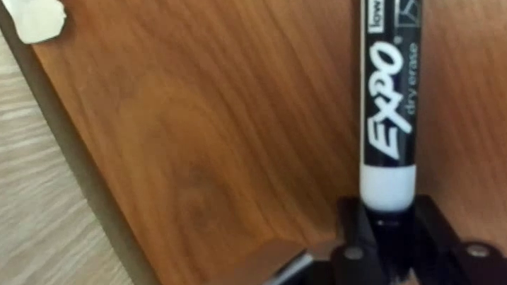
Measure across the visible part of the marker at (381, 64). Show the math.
True span: about 1.6 cm
Opposite edges: (361, 64), (419, 65)
Span in the image = sqrt((419 - 361)^2 + (65 - 64)^2) = 58 px
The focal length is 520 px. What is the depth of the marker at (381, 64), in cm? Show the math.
Depth = focal length * true span / span in the image = 520 * 1.6 / 58 = 14.3 cm
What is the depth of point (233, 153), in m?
0.181
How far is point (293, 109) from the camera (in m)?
0.174
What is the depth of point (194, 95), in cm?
17.7
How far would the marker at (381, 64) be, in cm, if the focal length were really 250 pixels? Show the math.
Depth = focal length * true span / span in the image = 250 * 1.6 / 58 = 6.9 cm
